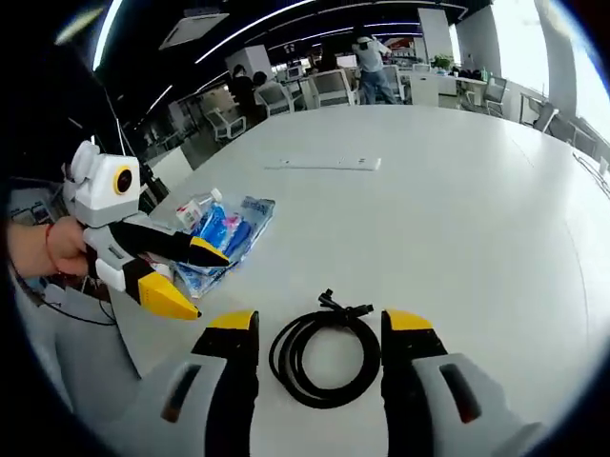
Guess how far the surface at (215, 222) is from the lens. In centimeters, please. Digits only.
34
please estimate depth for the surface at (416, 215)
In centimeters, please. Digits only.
28
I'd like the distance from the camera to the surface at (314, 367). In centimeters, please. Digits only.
17
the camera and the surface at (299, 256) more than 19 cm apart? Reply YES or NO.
YES
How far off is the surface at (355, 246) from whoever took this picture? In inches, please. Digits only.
11
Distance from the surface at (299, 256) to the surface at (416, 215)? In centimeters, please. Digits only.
18
